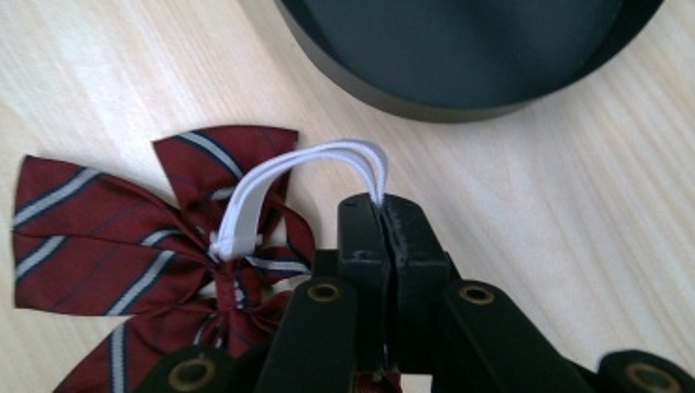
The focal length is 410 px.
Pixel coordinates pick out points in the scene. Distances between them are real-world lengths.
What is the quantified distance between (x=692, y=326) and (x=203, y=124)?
223mm

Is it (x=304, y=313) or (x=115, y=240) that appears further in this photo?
(x=115, y=240)

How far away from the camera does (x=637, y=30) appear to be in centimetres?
14.3

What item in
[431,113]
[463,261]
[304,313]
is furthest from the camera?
[463,261]

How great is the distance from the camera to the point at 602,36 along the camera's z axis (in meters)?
0.171

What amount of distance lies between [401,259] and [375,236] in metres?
0.011

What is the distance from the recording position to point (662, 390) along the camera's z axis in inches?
2.06

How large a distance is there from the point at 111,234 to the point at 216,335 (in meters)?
0.060

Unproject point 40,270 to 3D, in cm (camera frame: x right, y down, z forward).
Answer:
(-12.8, 3.1, 16.5)

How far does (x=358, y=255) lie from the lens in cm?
7.8

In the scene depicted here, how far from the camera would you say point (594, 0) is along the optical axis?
0.171 meters

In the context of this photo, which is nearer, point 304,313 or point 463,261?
point 304,313

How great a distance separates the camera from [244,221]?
0.159m

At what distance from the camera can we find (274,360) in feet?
0.179

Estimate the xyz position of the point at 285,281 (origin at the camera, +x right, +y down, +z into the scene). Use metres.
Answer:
(-0.026, 0.036, 0.171)

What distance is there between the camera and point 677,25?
17.6 cm
